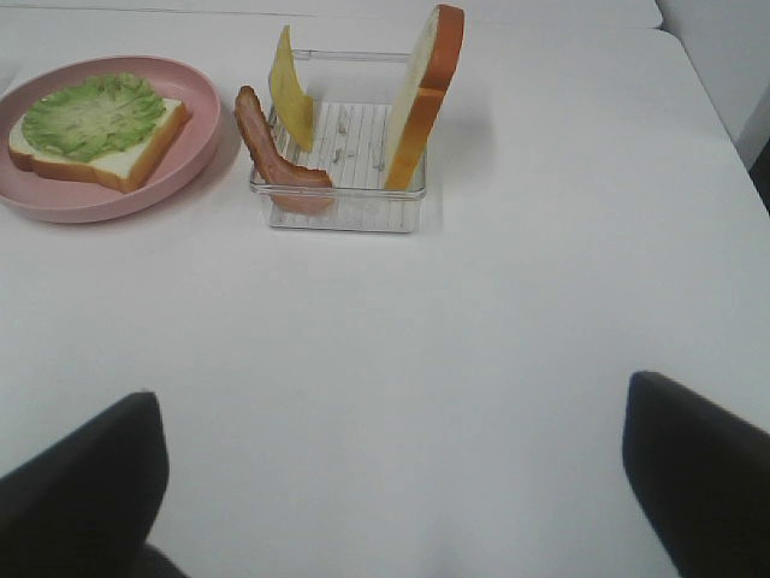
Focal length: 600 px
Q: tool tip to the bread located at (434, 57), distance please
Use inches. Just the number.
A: 13.6
